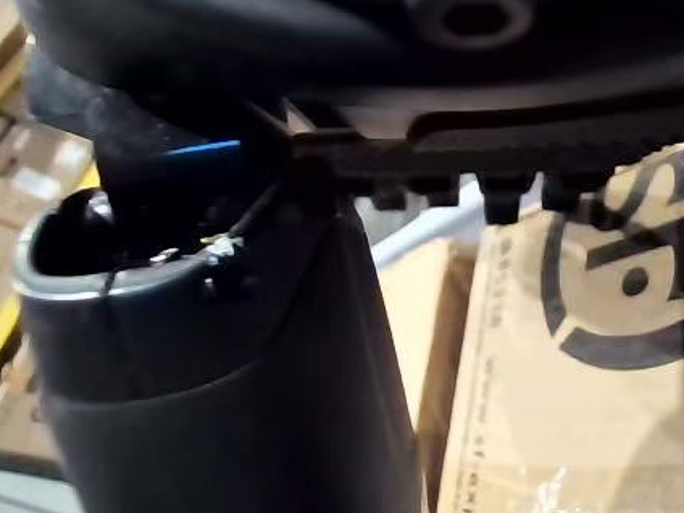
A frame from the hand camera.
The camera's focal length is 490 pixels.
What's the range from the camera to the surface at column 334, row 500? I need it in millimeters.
The surface at column 334, row 500 sits about 66mm away.
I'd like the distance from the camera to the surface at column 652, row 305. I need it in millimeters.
138mm, roughly.
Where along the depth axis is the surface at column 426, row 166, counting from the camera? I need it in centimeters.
7.1cm or so.
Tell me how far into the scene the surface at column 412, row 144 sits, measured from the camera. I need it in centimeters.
6.7cm from the camera.
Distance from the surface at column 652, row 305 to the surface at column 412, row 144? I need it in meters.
Around 0.116m, point to point.
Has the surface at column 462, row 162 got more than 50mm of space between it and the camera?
Yes.
